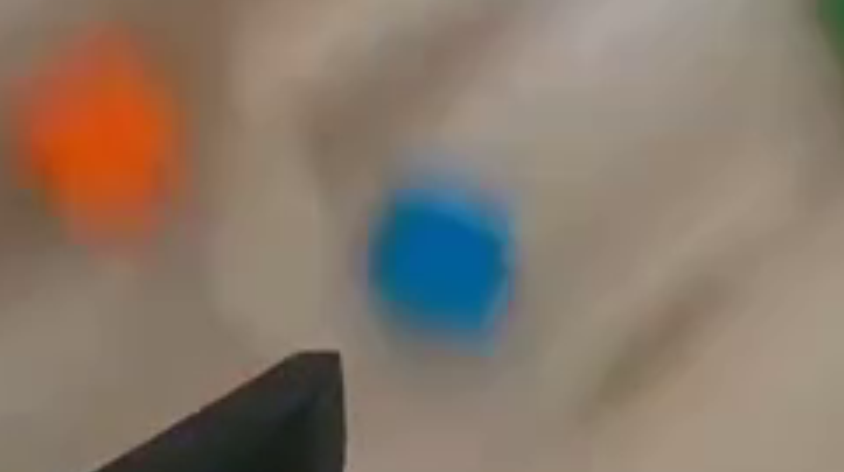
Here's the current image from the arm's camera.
> To pick up the blue block at pixel (439,267), how wide is it across? (in metres) Leave out the unit.
0.037
> Give me the depth of the blue block at pixel (439,267). (in metres) Leave out the unit.
0.295
> Is the small orange block at pixel (96,110) more than 0.083 metres wide, edge to edge? Yes or no?
no
> the depth at the small orange block at pixel (96,110)? (in metres) Leave out the unit.
0.280
